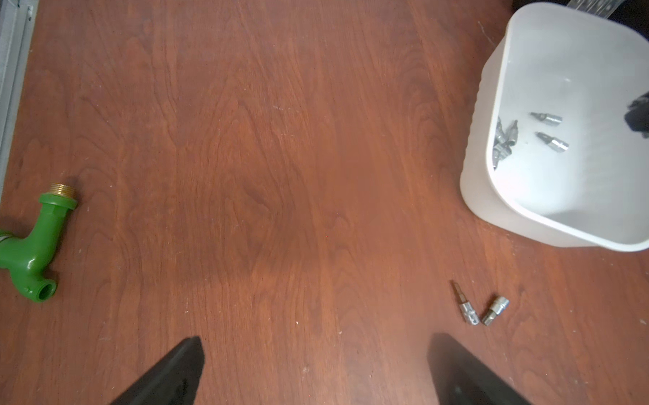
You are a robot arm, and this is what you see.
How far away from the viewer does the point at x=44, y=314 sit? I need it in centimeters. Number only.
23.0
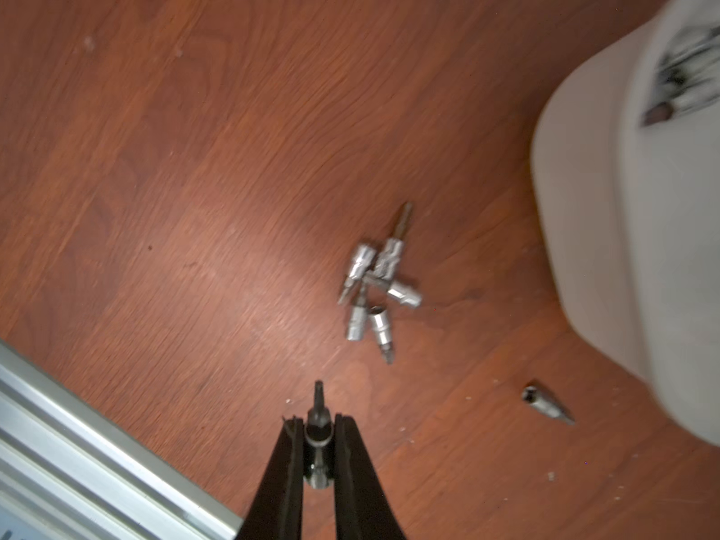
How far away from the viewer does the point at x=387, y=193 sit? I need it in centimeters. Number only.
16.5
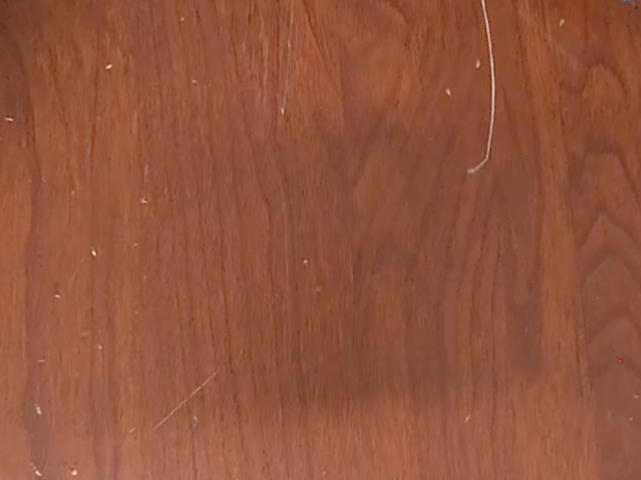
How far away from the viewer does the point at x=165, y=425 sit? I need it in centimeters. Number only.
22.6
